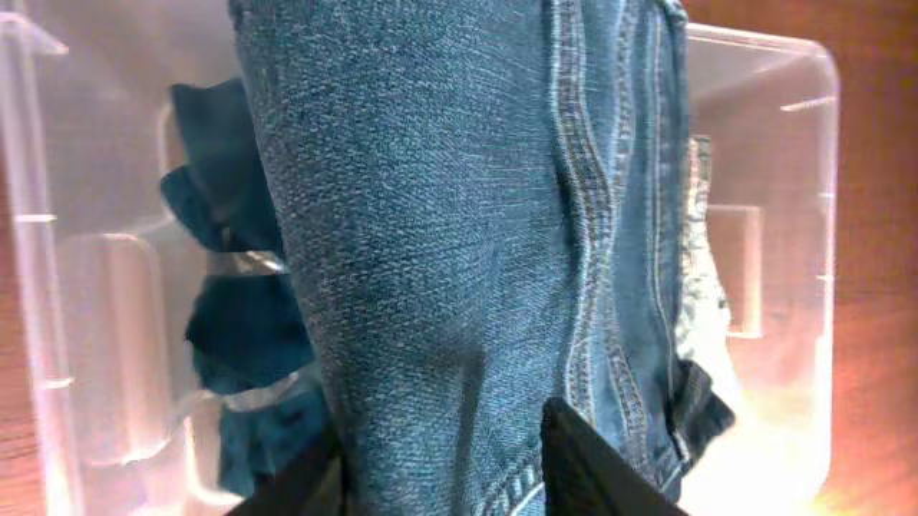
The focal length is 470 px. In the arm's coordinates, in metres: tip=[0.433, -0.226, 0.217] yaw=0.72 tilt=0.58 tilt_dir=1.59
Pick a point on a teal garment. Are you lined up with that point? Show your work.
Teal garment: pixel (247, 337)
Going straight down, the gripper lands at: (324, 301)
Gap right in the picture: about -0.043 m
Gap up in the picture: about -0.007 m
Picture right, in the arm's axes = (cos(yaw), sin(yaw)) = (cos(0.72), sin(0.72)) = (0.752, 0.659)
Picture up, in the arm's axes = (-sin(yaw), cos(yaw)) = (-0.659, 0.752)
Move = gap right * picture right + gap up * picture up = -0.043 * (0.752, 0.659) + (-0.007) * (-0.659, 0.752) = (-0.028, -0.034) m
New position = tip + move = (0.433, -0.226) + (-0.028, -0.034) = (0.405, -0.260) m
Distance to move = sqrt((-0.028)^2 + (-0.034)^2) = 0.044 m
Lined up (within 0.02 m)? 0.044 >= 0.02, so no
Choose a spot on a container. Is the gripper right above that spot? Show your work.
Container: pixel (93, 55)
Going straight down, the gripper lands at: (324, 301)
Gap right in the picture: about -0.122 m
Gap up in the picture: about 0.139 m
Picture right, in the arm's axes = (cos(yaw), sin(yaw)) = (cos(0.72), sin(0.72)) = (0.752, 0.659)
Picture up, in the arm's axes = (-sin(yaw), cos(yaw)) = (-0.659, 0.752)
Move = gap right * picture right + gap up * picture up = -0.122 * (0.752, 0.659) + 0.139 * (-0.659, 0.752) = (-0.183, 0.024) m
New position = tip + move = (0.433, -0.226) + (-0.183, 0.024) = (0.250, -0.202) m
Distance to move = sqrt((-0.183)^2 + 0.024^2) = 0.185 m
Lined up (within 0.02 m)? 0.185 >= 0.02, so no
